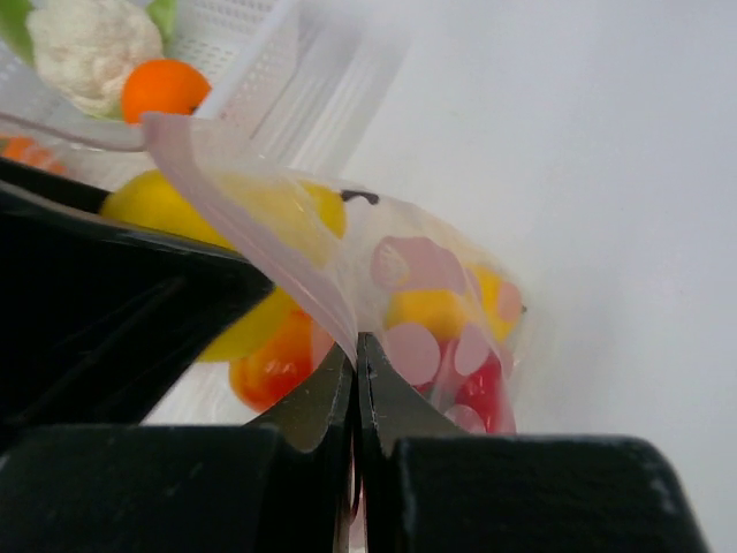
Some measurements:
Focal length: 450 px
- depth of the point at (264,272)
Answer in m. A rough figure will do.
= 0.14
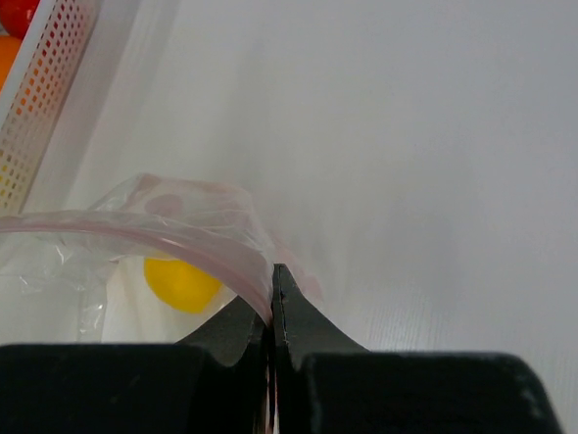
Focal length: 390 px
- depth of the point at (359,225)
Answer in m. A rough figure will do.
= 0.38
